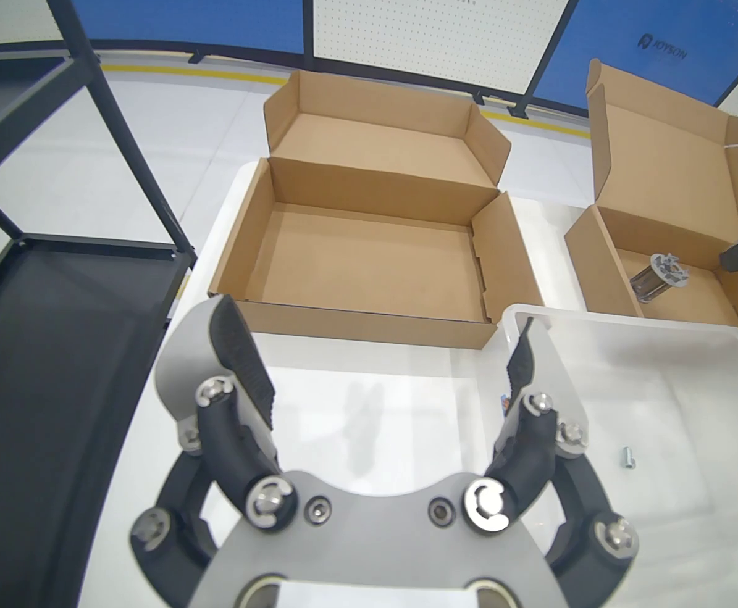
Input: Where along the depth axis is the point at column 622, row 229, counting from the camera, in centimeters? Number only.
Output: 44.2
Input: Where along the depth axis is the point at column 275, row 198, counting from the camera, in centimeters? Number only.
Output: 40.4
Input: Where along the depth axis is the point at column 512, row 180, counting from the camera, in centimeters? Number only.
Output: 147.1
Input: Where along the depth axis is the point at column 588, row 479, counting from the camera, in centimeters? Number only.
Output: 7.4
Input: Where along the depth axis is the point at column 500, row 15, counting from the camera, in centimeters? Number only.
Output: 145.2
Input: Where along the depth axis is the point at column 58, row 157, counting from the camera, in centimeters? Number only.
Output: 114.0
